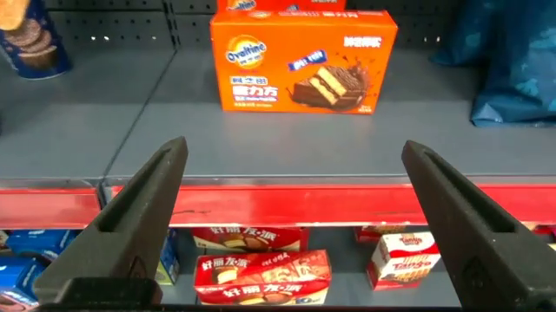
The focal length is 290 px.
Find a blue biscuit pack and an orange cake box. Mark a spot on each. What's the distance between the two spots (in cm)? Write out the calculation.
Blue biscuit pack: at (22, 269), depth ≈ 49.3 cm
Orange cake box: at (301, 59), depth ≈ 29.2 cm
Gap across the image ≈ 55.6 cm
Depth gap = 49.3 − 29.2 = 20.1 cm
Total distance = √(gap across the image² + depth gap²) = √(55.6² + 20.1²) = 59.1 cm
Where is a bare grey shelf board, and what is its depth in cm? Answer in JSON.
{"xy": [70, 113], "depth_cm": 33.0}
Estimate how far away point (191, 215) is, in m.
0.263
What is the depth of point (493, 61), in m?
0.351
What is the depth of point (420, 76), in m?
0.407
